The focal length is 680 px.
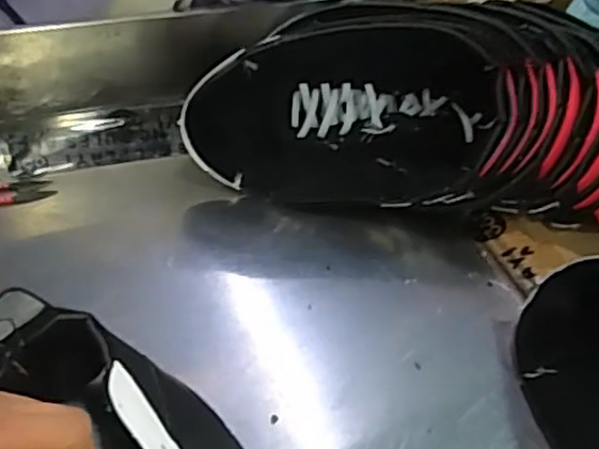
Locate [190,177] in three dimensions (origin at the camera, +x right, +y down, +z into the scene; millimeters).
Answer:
(-98, -42, 609)

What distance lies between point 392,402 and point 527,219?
0.226 metres

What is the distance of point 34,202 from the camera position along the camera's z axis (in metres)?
0.559

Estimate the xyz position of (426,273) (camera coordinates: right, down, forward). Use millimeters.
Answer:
(102, 41, 568)

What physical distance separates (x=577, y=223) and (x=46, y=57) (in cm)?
46.1

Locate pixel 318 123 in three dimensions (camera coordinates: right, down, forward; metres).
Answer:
(0.015, -0.088, 0.611)

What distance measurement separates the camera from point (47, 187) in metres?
0.568

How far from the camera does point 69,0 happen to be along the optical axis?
2.016 ft

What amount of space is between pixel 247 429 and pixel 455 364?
0.164m

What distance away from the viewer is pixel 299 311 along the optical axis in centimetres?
51.7

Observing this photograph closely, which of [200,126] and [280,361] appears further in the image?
[200,126]

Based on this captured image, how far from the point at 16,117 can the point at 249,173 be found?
21.8 cm

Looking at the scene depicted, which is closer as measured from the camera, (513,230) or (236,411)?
(236,411)

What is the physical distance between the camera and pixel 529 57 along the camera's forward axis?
54.5cm

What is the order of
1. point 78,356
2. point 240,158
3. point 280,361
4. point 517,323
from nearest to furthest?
point 78,356, point 280,361, point 517,323, point 240,158

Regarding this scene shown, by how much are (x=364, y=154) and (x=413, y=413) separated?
9.37 inches

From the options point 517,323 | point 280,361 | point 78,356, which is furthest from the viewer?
point 517,323

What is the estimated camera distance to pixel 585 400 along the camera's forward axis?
49.0 centimetres

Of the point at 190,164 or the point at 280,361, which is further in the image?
the point at 190,164

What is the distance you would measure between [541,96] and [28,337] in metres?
0.408

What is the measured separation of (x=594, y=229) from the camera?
1.999 feet

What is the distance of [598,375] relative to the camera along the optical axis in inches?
19.58

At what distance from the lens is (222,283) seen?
53.6 centimetres
